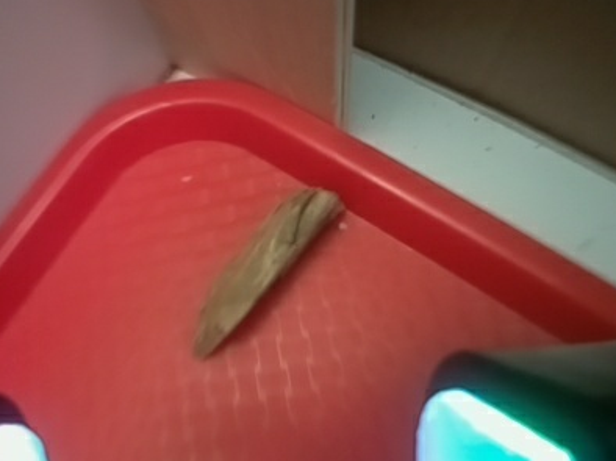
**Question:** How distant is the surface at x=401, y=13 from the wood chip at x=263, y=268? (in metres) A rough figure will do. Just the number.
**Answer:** 0.10

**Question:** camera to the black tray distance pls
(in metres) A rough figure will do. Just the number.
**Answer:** no black tray visible

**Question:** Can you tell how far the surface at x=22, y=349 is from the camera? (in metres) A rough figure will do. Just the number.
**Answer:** 0.16

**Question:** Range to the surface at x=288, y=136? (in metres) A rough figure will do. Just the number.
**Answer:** 0.17

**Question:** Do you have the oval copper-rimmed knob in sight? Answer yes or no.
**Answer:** no

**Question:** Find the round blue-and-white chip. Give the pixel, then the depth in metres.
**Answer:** not in this picture

